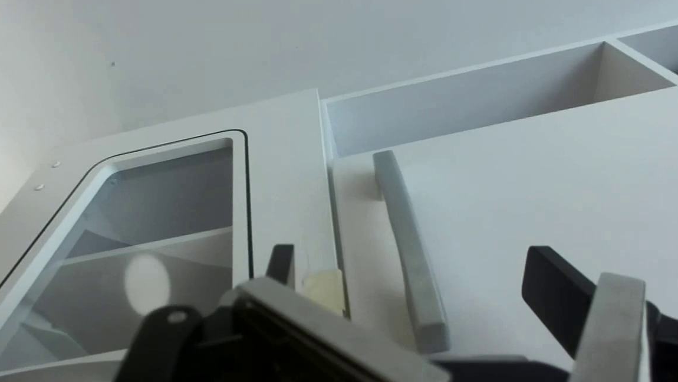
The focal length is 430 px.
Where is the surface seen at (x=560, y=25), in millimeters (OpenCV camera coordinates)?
(211, -158, 422)

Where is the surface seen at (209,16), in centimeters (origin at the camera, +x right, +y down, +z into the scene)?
(-11.9, -15.9, 39.6)

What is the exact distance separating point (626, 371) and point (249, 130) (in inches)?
12.13

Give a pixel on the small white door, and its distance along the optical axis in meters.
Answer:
(528, 206), 0.230 meters

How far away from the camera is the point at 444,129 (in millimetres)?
403

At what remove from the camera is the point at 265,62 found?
0.425 metres

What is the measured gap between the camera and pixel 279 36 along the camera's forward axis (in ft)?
1.347

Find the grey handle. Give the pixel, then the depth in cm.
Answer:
[401, 218], 20.4 cm

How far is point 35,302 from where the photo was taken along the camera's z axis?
271 millimetres

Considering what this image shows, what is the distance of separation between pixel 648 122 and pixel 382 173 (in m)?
0.166

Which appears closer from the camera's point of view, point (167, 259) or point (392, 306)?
point (392, 306)

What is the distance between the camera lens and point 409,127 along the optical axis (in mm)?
401

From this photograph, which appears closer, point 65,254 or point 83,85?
point 65,254

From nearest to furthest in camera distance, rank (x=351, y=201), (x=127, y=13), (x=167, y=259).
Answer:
1. (x=351, y=201)
2. (x=167, y=259)
3. (x=127, y=13)

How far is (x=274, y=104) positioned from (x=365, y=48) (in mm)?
114

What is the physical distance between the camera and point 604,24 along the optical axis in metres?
0.424

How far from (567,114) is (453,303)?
0.168 meters

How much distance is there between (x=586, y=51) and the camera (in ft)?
1.217

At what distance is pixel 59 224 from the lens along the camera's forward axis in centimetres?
30.0
